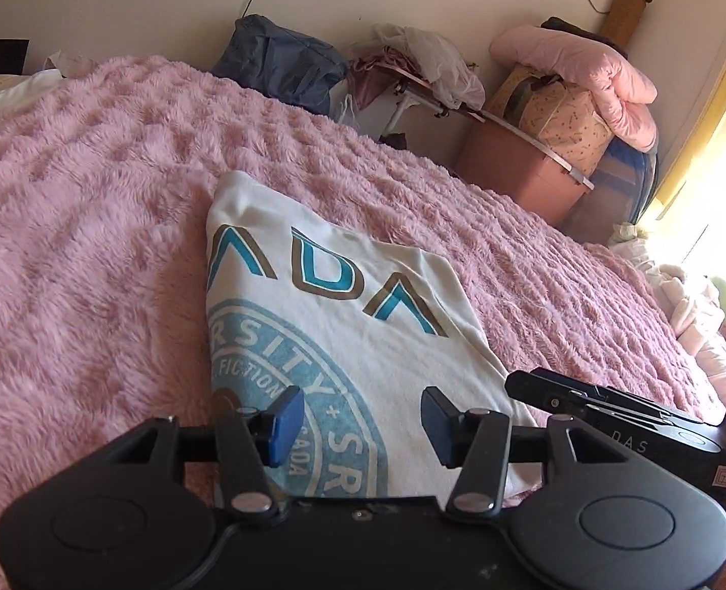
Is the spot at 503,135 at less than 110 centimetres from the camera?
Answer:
No.
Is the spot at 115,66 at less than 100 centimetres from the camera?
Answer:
Yes.
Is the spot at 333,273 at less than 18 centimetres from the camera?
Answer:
No.
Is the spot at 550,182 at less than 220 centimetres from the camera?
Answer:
Yes.
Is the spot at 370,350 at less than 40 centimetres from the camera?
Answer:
Yes.
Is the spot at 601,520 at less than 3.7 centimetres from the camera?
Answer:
No.
